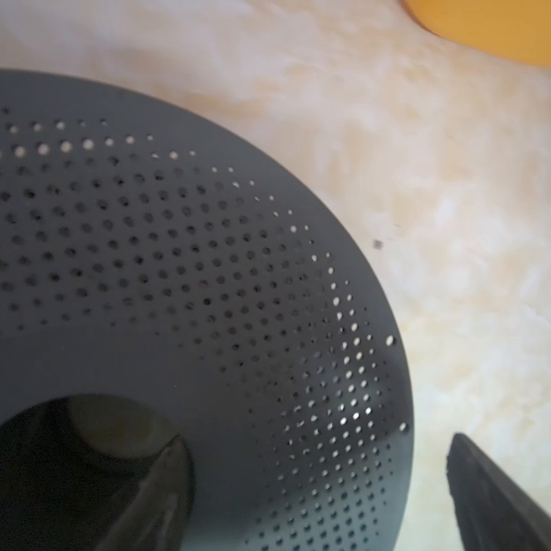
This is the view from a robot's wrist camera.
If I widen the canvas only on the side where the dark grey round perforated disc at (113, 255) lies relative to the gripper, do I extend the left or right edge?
Left.
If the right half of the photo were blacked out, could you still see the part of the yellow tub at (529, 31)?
No.
